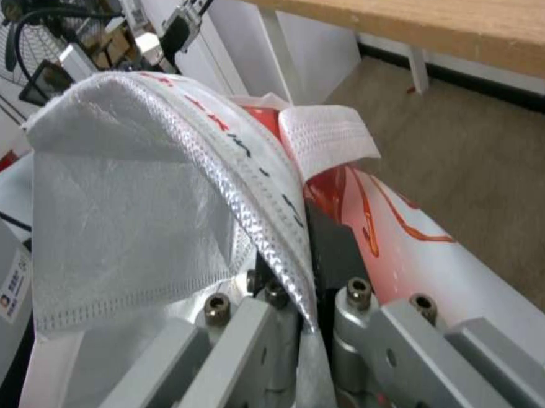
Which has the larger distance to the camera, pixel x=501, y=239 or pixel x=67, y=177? pixel x=501, y=239
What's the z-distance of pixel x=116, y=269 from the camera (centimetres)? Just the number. 18.9
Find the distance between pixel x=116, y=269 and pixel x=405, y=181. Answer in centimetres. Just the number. 107.0
